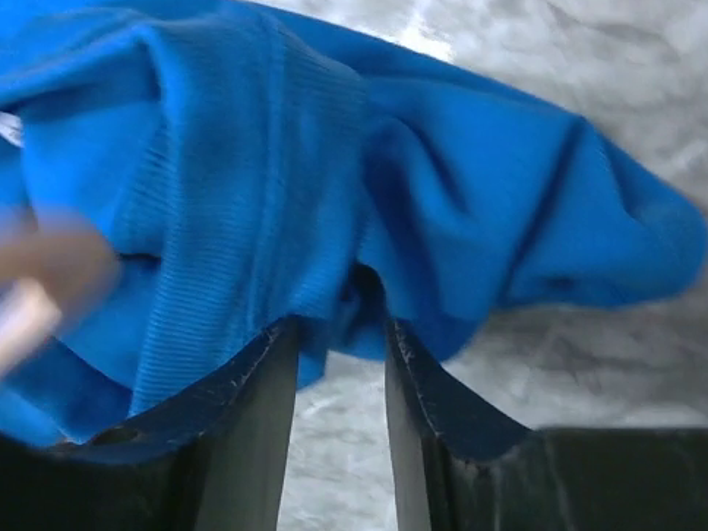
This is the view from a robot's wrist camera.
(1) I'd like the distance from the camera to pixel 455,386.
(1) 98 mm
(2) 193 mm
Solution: 1
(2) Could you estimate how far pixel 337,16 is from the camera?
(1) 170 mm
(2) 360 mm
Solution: 1
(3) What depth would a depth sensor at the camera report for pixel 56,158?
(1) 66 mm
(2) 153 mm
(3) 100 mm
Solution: 2
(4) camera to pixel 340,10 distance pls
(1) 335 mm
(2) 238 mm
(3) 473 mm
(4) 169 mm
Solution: 4
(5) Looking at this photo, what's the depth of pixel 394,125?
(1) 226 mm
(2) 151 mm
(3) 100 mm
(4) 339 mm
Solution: 2
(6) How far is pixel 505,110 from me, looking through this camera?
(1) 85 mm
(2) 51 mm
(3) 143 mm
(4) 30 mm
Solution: 3
